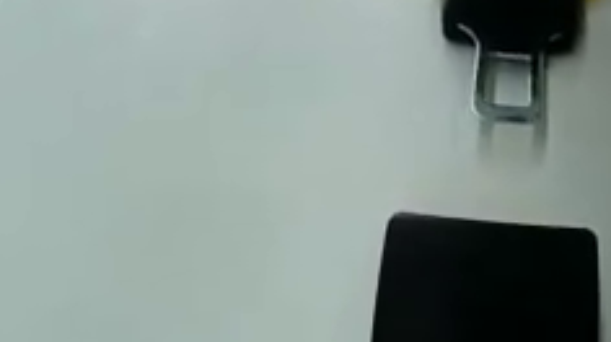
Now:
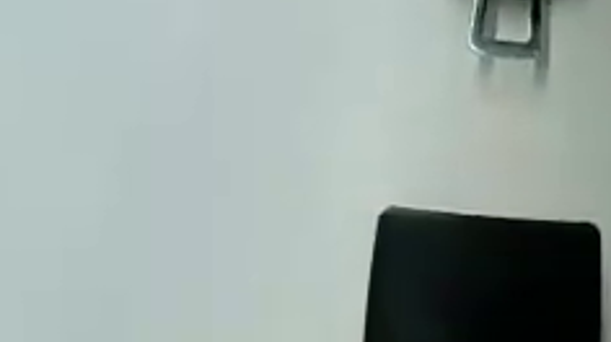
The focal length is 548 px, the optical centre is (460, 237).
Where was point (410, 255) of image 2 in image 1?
[416, 258]
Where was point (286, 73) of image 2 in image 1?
[288, 103]
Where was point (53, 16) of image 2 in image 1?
[60, 48]
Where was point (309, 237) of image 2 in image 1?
[311, 252]
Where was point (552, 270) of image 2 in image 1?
[551, 273]
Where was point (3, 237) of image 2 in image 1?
[8, 254]
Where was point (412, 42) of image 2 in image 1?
[407, 74]
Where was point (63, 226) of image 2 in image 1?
[69, 244]
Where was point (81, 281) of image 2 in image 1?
[86, 295]
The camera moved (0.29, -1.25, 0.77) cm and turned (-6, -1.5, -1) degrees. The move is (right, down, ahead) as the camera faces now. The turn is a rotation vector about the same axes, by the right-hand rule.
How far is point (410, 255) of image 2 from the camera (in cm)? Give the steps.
Same point in image 1: (416, 258)
Lens distortion: small
Corrected for the turn = (416, 258) rotated by (6, 1.5, 1) degrees = (431, 200)
Shift in y = 200 − 255 = -55 px
Pixels from centre = 200 − 237 = -37 px
Depth = (focal length × move down − pixels from centre × move ahead) ÷ shift = (548 × (-1.25) − (-37) × 0.77) ÷ (-55) = (-685 − (-28.49)) ÷ (-55) = -656.51 ÷ (-55) = 11.9 cm
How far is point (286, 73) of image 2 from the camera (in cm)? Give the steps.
Same point in image 1: (288, 103)
Lens distortion: too large to triangulate
Depth ≈ 16.4 cm
